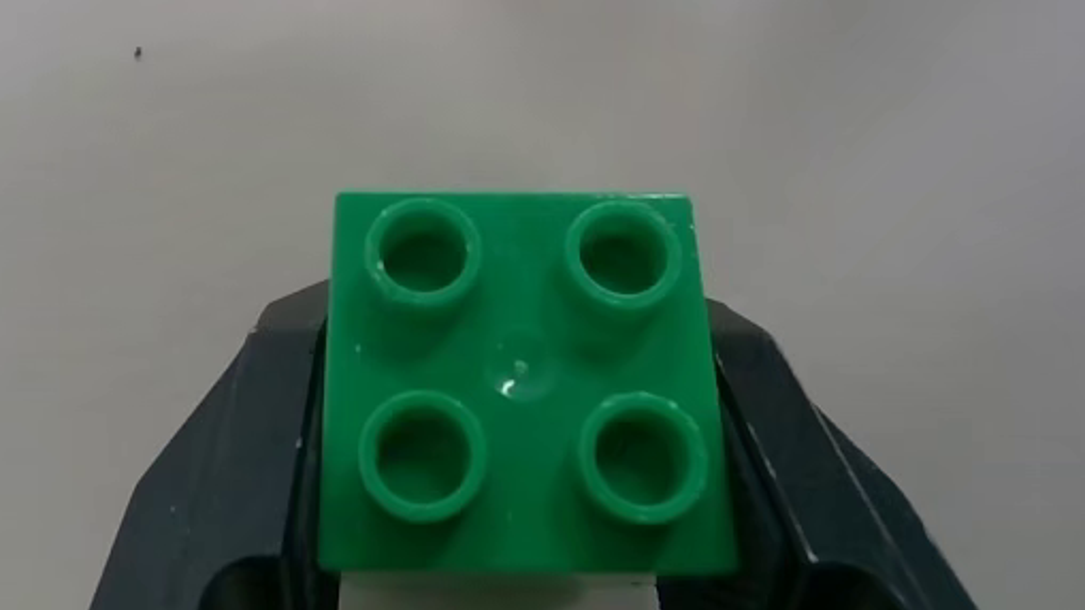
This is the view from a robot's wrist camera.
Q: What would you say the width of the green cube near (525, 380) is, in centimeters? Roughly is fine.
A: approx. 3cm
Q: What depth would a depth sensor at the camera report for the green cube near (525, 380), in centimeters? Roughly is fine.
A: approx. 7cm
